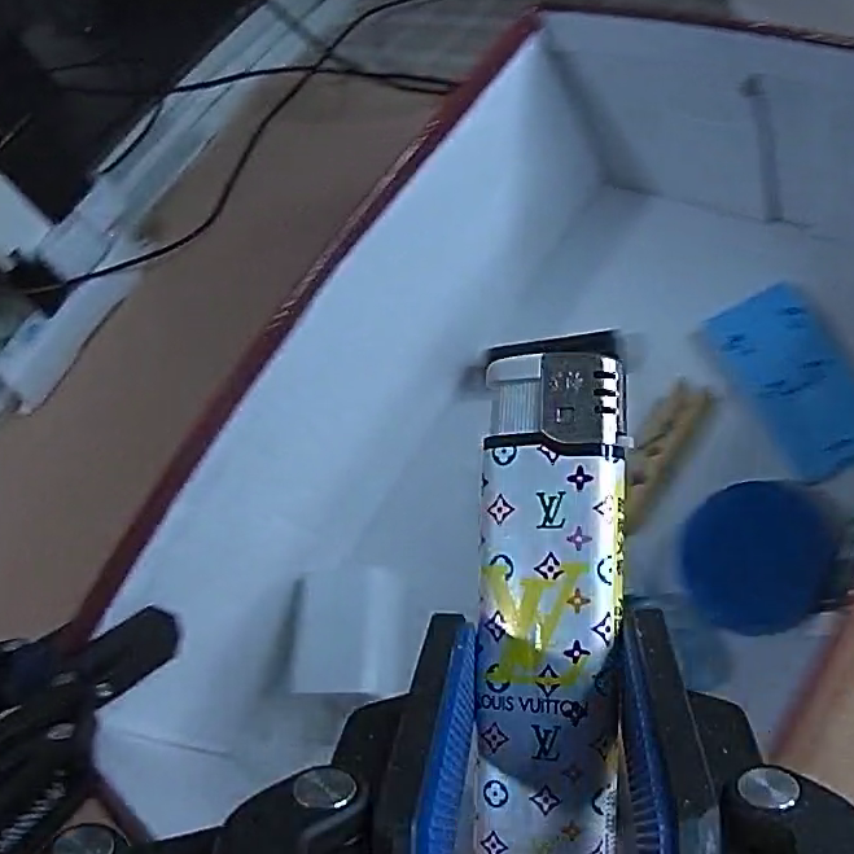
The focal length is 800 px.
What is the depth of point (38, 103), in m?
0.408
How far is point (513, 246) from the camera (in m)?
0.321
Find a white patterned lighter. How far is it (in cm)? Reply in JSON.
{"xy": [551, 608], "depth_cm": 11.4}
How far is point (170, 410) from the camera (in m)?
0.387
